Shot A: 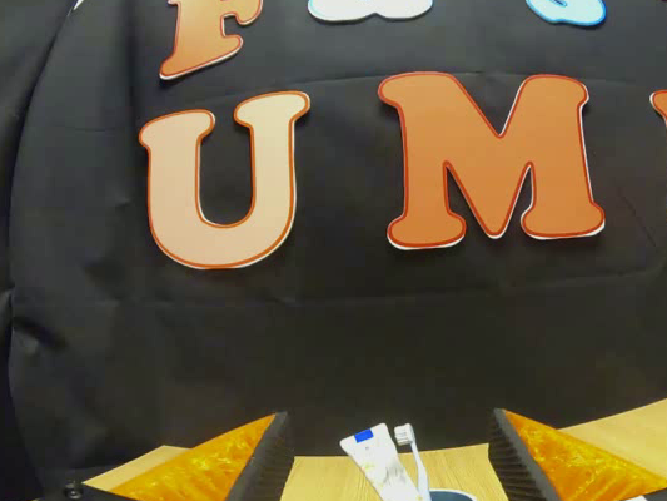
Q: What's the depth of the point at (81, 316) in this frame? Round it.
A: The picture puts the point at (81, 316) at a depth of 24 inches.
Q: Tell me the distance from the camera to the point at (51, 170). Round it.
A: In camera coordinates, the point at (51, 170) has a depth of 24 inches.
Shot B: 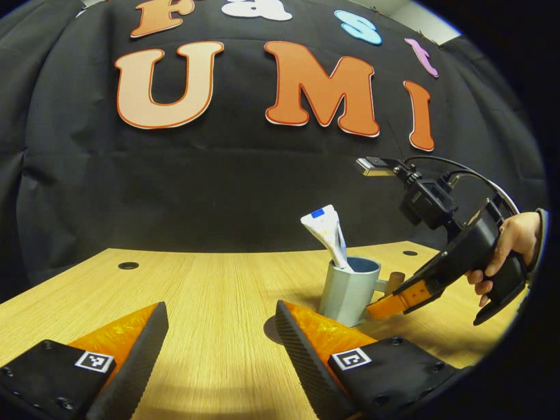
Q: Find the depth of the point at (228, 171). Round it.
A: The distance between the lens and the point at (228, 171) is 22 inches.
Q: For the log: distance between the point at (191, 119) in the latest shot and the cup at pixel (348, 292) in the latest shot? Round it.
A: The actual distance between the point at (191, 119) in the latest shot and the cup at pixel (348, 292) in the latest shot is close to 22 inches.
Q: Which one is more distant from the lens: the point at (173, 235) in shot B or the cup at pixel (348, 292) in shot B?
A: Between the point at (173, 235) in shot B and the cup at pixel (348, 292) in shot B, the object deeper in the scene is the point at (173, 235) in shot B.
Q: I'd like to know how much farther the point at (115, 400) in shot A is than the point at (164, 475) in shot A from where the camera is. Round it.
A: Relative to the point at (164, 475) in shot A, the point at (115, 400) in shot A is further back by 22 inches.
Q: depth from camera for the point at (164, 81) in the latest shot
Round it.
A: The point at (164, 81) in the latest shot sits 17 inches from the camera.
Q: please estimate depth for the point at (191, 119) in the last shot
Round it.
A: In camera coordinates, the point at (191, 119) in the last shot has a depth of 19 inches.
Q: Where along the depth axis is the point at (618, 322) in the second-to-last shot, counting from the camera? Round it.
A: The depth of the point at (618, 322) in the second-to-last shot is 22 inches.
